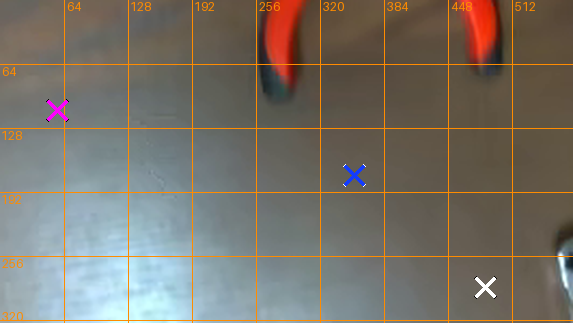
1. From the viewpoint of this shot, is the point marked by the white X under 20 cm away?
no
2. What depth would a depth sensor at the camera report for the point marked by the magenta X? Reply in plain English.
Depth: 26.5 cm.
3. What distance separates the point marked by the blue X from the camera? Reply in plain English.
Close to 27.1 cm.
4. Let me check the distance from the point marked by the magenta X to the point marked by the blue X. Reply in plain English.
Looks like 11.5 cm.
